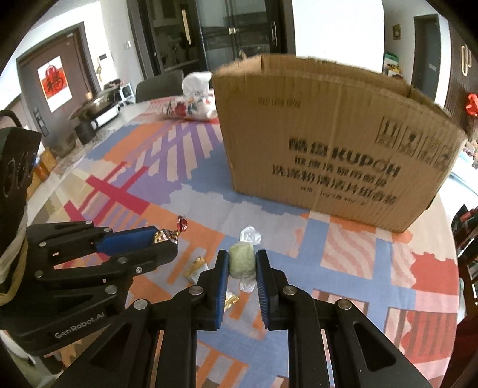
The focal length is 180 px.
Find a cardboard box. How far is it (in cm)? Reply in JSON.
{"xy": [329, 138], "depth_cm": 12.6}
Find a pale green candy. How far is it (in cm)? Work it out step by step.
Location: (241, 258)
Edge pixels: (242, 241), (242, 277)
Size in pixels = 277 − 241 = 36 px
Actual size ≈ 2.4 cm
Depth = focal length × actual size ÷ size in pixels = 180 × 2.4 ÷ 36 = 12.0 cm
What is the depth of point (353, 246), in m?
0.169
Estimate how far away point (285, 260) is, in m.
0.172
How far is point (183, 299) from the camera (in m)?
0.069
